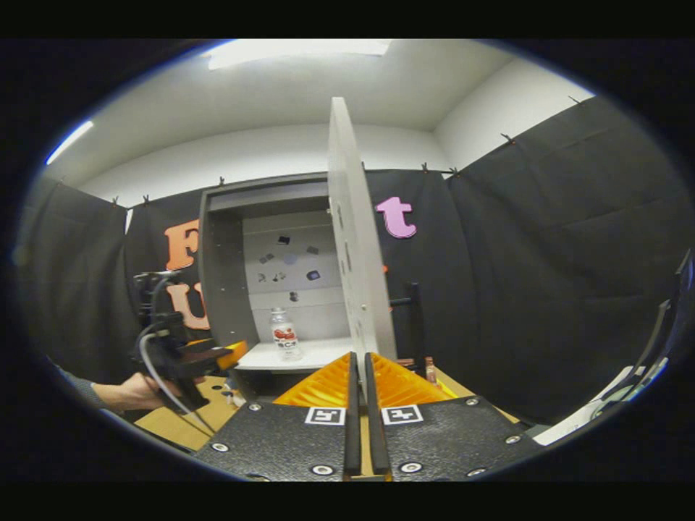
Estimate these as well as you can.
- proximity winner the surface at x=449, y=212 vs the surface at x=504, y=229: the surface at x=504, y=229
- estimated depth of the surface at x=472, y=341: 109.8 cm
- range to the surface at x=250, y=283: 86.5 cm
- camera depth of the surface at x=310, y=394: 8.6 cm
- d_depth(the surface at x=500, y=331, the surface at x=338, y=409): 88.9 cm
- est. distance the surface at x=250, y=283 to the surface at x=449, y=212: 118.3 cm
- the surface at x=338, y=409 ↔ the surface at x=504, y=229 distance: 129.1 cm
- dist the surface at x=500, y=331 to the surface at x=472, y=341: 20.8 cm
